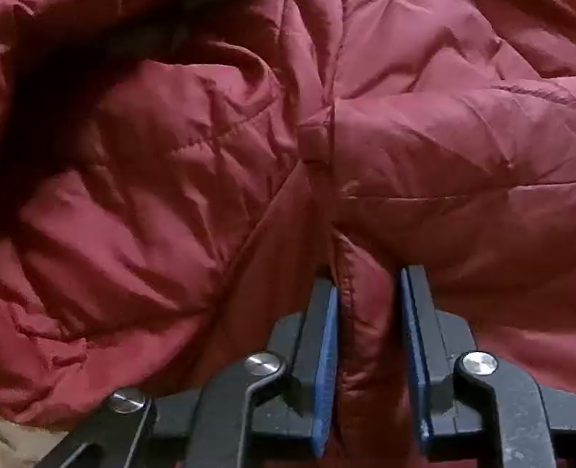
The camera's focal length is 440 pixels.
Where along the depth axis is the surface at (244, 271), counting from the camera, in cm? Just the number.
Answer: 13.5
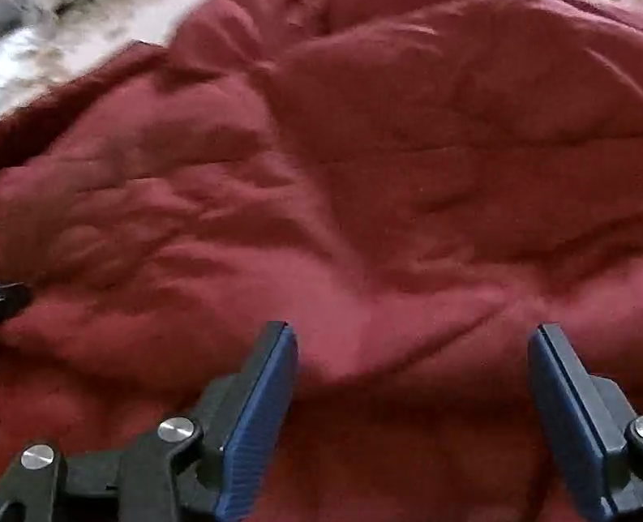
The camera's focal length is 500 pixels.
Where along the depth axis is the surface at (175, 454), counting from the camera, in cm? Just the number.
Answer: 7.8
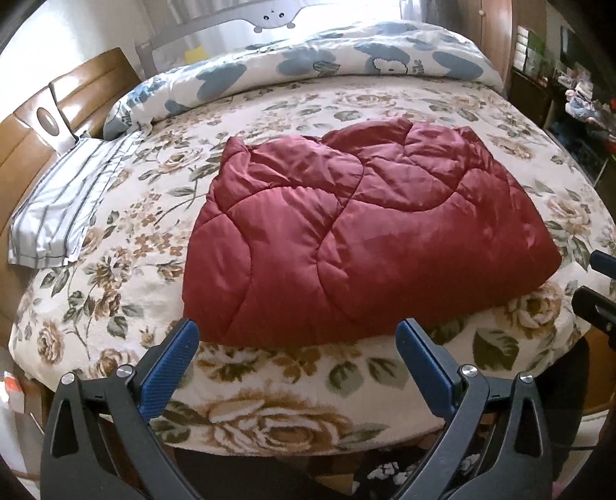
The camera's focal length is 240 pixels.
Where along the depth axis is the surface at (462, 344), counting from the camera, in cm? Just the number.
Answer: 20.9
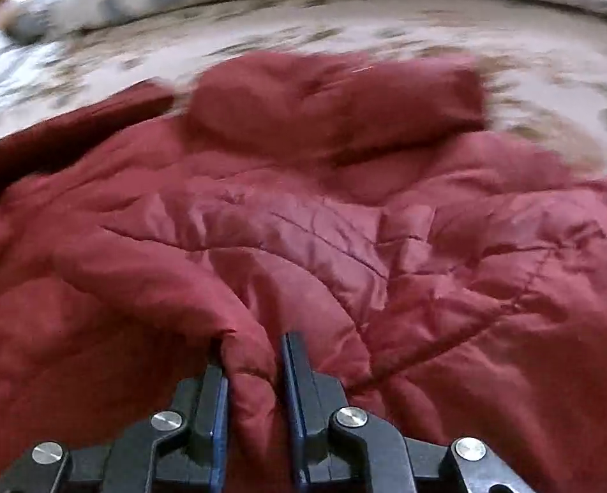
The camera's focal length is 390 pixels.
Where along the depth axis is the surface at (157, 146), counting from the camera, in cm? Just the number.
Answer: 31.1
